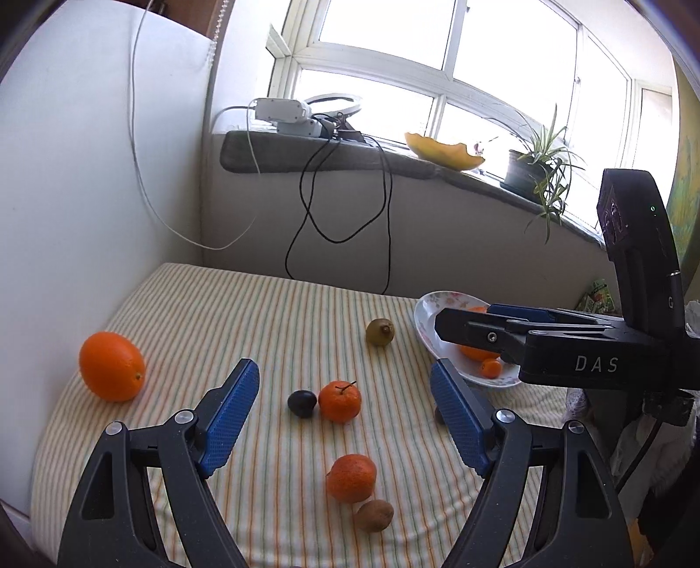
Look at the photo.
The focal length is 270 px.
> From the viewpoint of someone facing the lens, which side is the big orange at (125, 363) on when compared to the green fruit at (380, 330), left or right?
Right.
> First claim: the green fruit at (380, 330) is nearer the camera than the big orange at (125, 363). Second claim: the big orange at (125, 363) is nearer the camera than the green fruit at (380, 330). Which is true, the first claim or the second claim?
The second claim.
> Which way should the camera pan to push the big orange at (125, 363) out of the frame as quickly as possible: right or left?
Right.
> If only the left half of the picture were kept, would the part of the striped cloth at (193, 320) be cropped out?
No.
